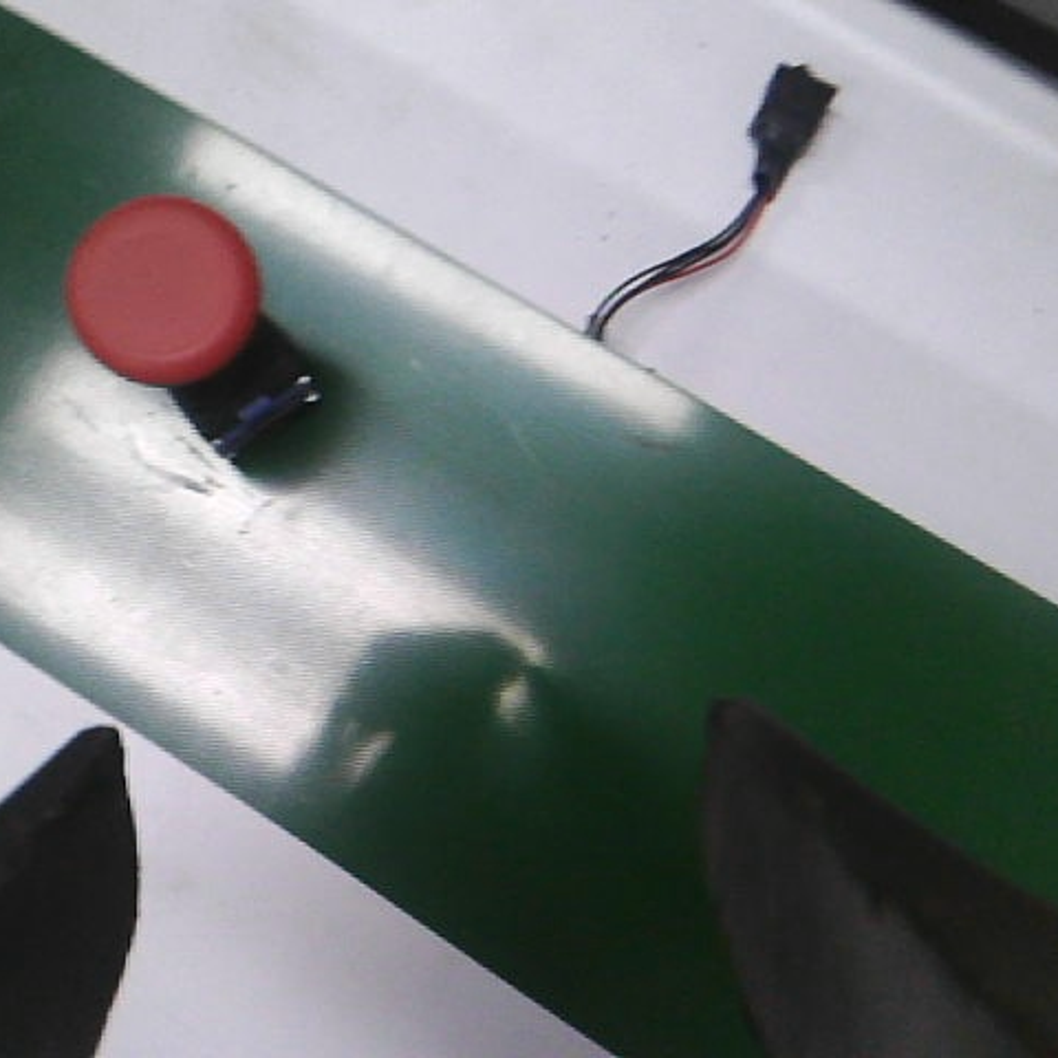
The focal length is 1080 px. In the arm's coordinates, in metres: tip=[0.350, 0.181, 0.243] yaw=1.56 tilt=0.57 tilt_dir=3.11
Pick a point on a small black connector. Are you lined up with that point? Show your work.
Small black connector: pixel (787, 122)
Where the gripper would land: (423, 765)
Gap right in the picture: about 0.119 m
Gap up in the picture: about 0.195 m
Picture right, in the arm's axes = (cos(yaw), sin(yaw)) = (cos(1.56), sin(1.56)) = (0.011, 1.000)
Picture up, in the arm's axes = (-sin(yaw), cos(yaw)) = (-1.000, 0.011)
Move = gap right * picture right + gap up * picture up = 0.119 * (0.011, 1.000) + 0.195 * (-1.000, 0.011) = (-0.194, 0.121) m
Target = tip + move = (0.350, 0.181) + (-0.194, 0.121) = (0.156, 0.302) m
Distance to move = sqrt((-0.194)^2 + 0.121^2) = 0.229 m
Lined up (within 0.02 m)? 0.229 >= 0.02, so no
